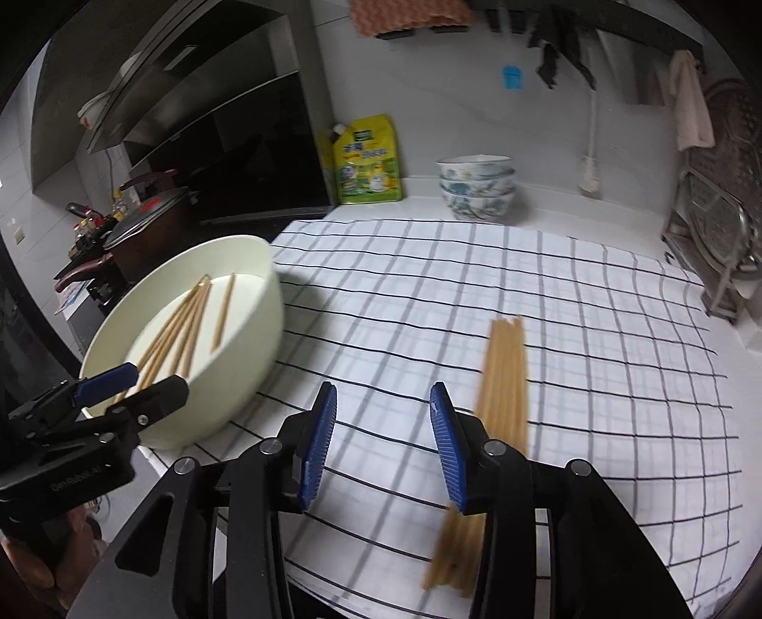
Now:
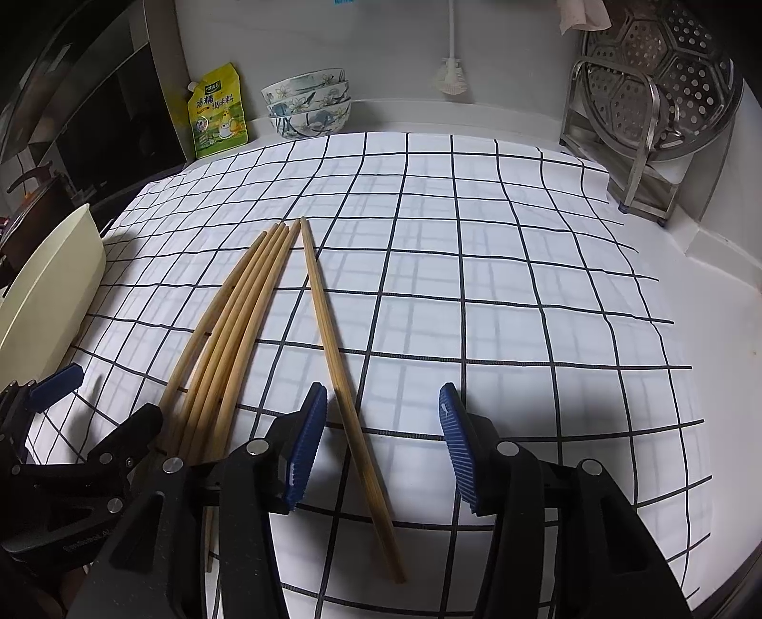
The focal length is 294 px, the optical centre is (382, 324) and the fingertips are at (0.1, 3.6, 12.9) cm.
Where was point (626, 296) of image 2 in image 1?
[707, 390]
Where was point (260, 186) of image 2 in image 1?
[455, 266]
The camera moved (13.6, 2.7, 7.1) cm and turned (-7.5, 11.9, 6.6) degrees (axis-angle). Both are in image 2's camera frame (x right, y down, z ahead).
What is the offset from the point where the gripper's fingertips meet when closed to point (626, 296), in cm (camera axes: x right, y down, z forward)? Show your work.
Match in image 1: (707, 390)
Lens distortion: too large to triangulate
Depth by eye ≈ 14.8 cm
Right of the camera ≈ 16.6 cm
Down from the camera ≈ -1.9 cm
Offset = (right, down, depth) − fingertips = (16.6, -1.9, 14.8) − (0.1, 3.6, 12.9) = (16.5, -5.5, 1.9) cm
Would the fingertips close on that exact spot? no
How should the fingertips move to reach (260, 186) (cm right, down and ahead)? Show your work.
Match in image 1: (455, 266)
Lens distortion: too large to triangulate
Depth by eye ≈ 26.8 cm
Right of the camera ≈ -13.0 cm
Down from the camera ≈ -14.8 cm
Offset = (right, down, depth) − fingertips = (-13.0, -14.8, 26.8) − (0.1, 3.6, 12.9) = (-13.1, -18.4, 13.9) cm
Would the fingertips close on that exact spot? no
